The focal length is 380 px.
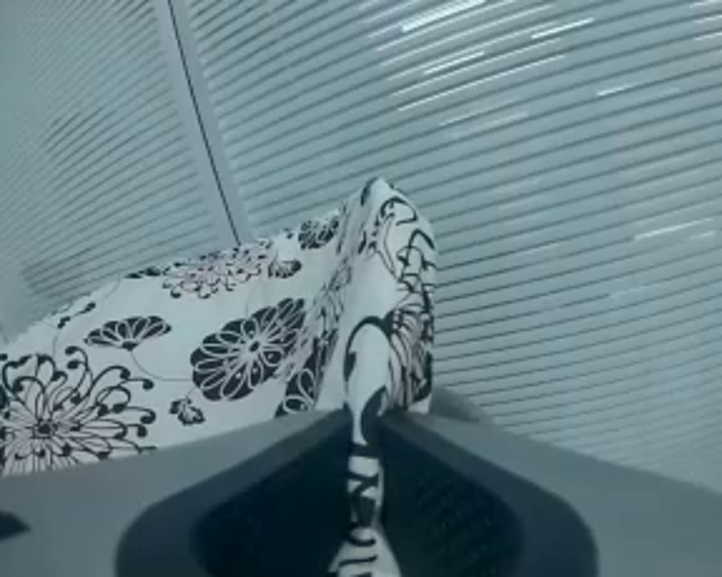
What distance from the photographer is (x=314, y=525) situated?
0.291 ft

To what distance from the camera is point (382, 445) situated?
10.3cm

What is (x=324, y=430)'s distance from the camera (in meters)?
0.096

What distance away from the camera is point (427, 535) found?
85mm
